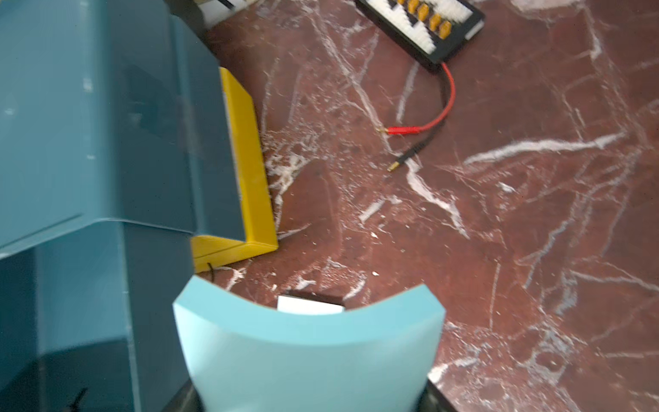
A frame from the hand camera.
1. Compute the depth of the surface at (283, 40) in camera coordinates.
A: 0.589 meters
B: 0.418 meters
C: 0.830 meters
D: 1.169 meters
B: 0.418 meters
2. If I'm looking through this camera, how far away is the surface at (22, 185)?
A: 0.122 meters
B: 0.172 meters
B: 0.172 meters
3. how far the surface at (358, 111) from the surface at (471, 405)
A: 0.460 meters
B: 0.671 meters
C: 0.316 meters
C: 0.316 meters
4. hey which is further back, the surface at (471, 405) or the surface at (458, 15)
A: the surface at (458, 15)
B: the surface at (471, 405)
A: the surface at (458, 15)
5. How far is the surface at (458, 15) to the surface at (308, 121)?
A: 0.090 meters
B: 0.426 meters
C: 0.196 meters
C: 0.196 meters
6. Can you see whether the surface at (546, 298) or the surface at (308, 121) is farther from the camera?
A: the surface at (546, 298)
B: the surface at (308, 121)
B: the surface at (308, 121)
